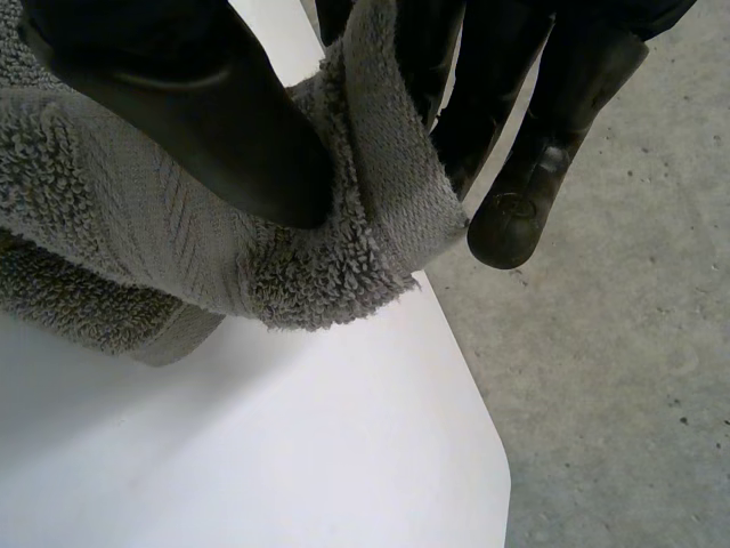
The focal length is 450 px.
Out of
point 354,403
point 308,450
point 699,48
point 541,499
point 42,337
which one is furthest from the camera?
point 541,499

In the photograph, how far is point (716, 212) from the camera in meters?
0.47

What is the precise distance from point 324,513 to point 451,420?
9.58 inches

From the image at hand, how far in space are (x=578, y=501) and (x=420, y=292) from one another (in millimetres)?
344

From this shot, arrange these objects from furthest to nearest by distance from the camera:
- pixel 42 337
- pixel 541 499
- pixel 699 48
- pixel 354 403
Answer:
1. pixel 541 499
2. pixel 699 48
3. pixel 354 403
4. pixel 42 337

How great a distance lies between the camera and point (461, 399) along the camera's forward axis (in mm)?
512

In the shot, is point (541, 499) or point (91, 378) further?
point (541, 499)

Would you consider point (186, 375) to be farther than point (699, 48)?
No

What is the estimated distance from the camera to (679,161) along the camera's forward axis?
18.75 inches

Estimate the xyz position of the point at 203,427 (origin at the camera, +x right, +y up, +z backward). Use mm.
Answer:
(-67, -67, -192)

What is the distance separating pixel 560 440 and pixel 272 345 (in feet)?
1.55

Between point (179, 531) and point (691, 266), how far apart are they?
0.55 metres

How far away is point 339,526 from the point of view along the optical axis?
24.0 centimetres

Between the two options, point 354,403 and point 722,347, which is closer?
point 354,403

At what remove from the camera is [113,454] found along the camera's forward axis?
156mm

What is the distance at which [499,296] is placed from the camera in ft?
1.87

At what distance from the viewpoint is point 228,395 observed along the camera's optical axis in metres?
0.21

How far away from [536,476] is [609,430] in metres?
0.11

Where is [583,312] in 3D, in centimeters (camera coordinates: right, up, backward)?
(26.6, -5.0, -53.5)

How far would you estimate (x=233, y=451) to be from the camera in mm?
200

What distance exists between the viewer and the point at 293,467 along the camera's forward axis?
22.9 cm

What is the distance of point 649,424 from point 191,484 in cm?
54.8

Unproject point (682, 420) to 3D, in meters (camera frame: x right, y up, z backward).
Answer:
(0.371, -0.174, -0.514)
